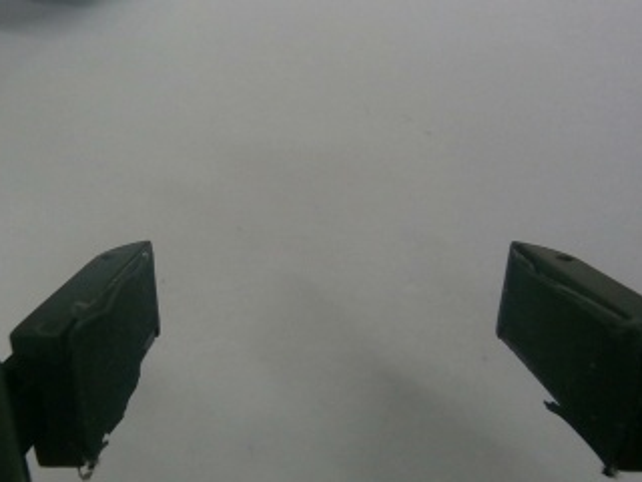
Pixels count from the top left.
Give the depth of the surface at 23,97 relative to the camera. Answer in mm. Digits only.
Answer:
186
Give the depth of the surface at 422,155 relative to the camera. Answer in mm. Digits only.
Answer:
179
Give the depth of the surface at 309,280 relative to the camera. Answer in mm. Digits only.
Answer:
146
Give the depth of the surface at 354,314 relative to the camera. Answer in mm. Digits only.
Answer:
141
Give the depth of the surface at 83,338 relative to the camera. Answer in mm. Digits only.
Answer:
63
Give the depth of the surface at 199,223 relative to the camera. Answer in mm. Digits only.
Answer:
155
